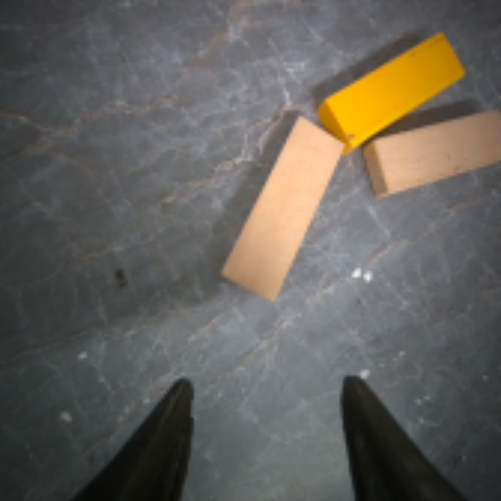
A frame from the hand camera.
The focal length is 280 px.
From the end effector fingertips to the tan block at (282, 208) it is 81mm.
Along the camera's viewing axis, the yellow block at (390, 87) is 159mm out.
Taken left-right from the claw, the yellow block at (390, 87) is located 70mm right.
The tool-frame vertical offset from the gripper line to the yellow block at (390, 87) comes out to 89mm up.
